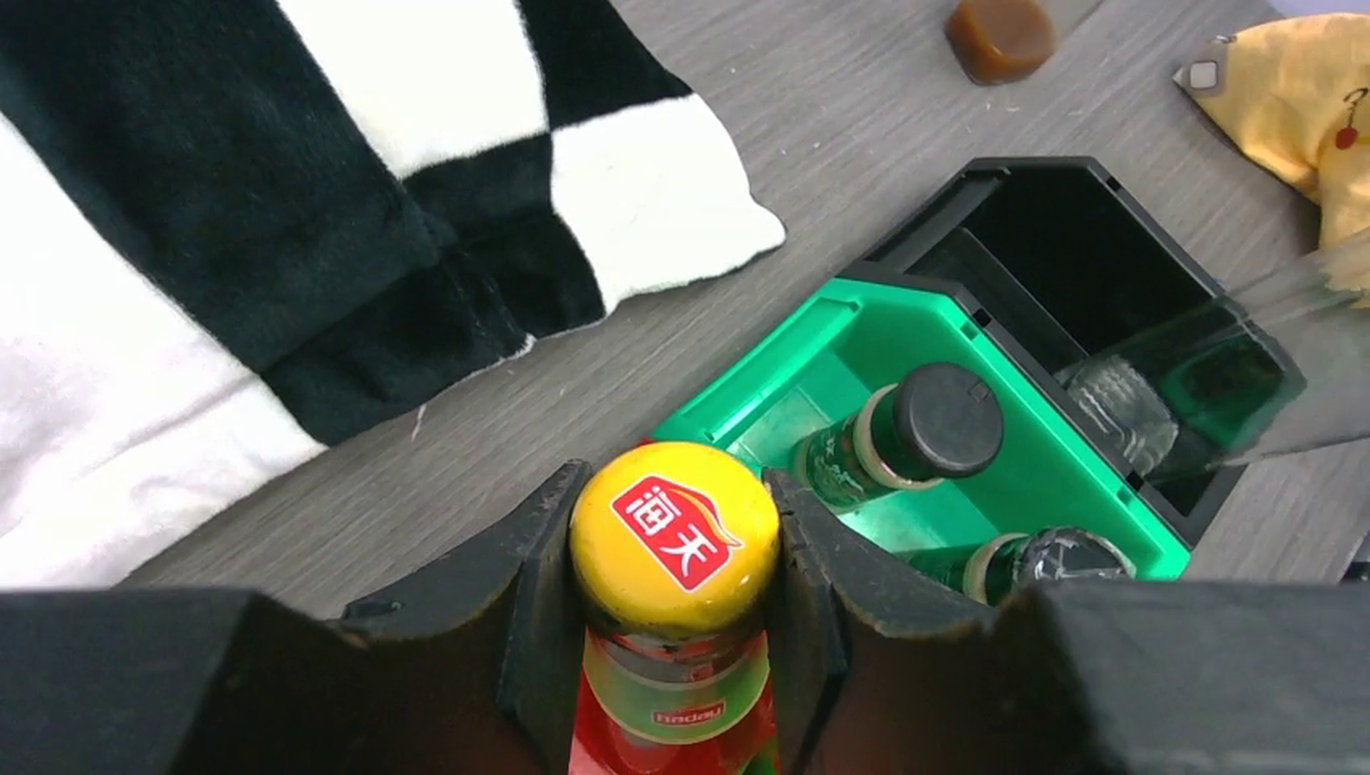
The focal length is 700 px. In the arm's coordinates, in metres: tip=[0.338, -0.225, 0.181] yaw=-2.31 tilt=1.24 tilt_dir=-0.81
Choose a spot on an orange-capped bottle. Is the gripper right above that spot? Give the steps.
Orange-capped bottle: pixel (672, 517)
Where the gripper would land: (672, 475)
Error right in the picture ≈ -0.007 m
Error up in the picture ≈ -0.016 m
Picture right, in the arm's axes = (cos(yaw), sin(yaw)) = (cos(-2.31), sin(-2.31)) = (-0.674, -0.739)
Picture up, in the arm's axes = (-sin(yaw), cos(yaw)) = (0.739, -0.674)
Move = error right × picture right + error up × picture up = -0.007 × (-0.674, -0.739) + (-0.016) × (0.739, -0.674) = (-0.007, 0.016) m
Goal = tip + move = (0.338, -0.225) + (-0.007, 0.016) = (0.331, -0.209) m
Distance to move = √((-0.007)² + 0.016²) = 0.017 m
Lined up (within 0.02 m)? 0.017 < 0.02, so yes
